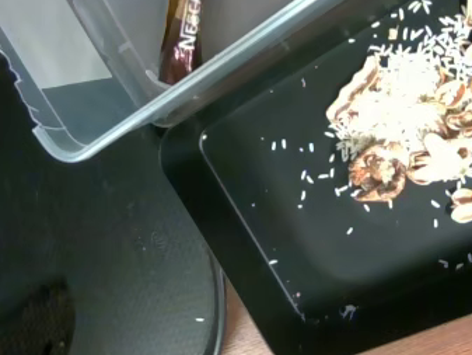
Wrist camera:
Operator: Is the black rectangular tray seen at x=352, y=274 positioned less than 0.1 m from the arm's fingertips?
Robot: no
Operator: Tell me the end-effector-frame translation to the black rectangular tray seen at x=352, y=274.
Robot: right 0.045 m, down 0.155 m and forward 0.182 m
